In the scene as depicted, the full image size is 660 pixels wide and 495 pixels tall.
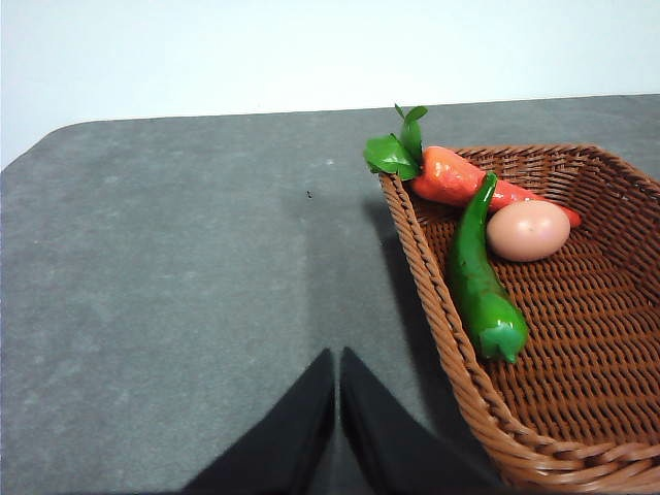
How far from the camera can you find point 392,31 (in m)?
0.675

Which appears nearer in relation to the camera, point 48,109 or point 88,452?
point 88,452

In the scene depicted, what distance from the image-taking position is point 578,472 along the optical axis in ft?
0.513

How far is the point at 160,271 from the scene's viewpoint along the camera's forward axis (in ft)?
1.229

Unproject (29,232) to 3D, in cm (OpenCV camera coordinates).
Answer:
(-28.2, -1.4, 43.0)

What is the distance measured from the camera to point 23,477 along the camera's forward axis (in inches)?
9.03

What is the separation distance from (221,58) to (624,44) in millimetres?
608

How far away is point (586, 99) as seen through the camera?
29.33 inches

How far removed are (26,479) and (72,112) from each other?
0.609 m

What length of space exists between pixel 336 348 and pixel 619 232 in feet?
0.763

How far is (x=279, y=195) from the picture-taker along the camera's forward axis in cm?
48.4

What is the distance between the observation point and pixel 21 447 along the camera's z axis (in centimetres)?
24.4

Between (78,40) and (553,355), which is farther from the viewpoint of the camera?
(78,40)

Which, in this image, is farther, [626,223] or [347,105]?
[347,105]

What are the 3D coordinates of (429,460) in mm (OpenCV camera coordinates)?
(14, 33, 72)

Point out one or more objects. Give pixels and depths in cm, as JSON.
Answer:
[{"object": "red fruit", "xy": [449, 173], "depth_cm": 36.3}, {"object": "basket", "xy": [578, 413], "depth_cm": 24.2}, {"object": "pepper", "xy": [476, 273], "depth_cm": 28.5}]

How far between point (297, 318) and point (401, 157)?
5.88 inches

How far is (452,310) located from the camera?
22.6 centimetres
